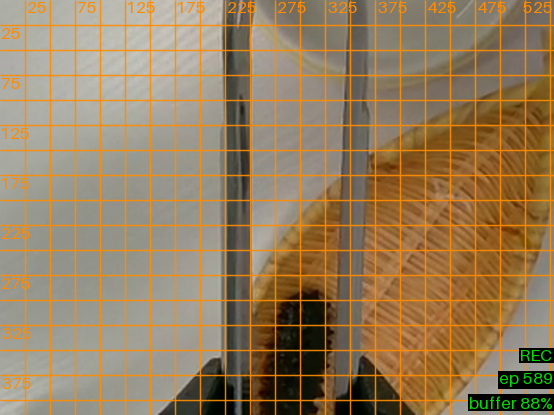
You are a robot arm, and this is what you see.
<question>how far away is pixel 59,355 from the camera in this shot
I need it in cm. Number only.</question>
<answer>36.4</answer>
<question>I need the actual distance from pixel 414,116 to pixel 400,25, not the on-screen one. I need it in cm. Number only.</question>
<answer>4.1</answer>
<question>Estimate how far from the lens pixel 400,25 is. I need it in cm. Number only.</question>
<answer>28.3</answer>
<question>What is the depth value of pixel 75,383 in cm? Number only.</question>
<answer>36.8</answer>
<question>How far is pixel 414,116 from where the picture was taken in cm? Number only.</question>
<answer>30.4</answer>
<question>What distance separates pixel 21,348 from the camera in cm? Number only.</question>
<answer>36.7</answer>
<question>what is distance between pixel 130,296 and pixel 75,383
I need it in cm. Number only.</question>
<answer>6.4</answer>
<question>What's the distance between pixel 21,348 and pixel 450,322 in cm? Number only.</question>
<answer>22.8</answer>
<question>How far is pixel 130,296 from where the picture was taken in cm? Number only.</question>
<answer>34.9</answer>
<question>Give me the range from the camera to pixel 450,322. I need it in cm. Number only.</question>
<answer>31.4</answer>
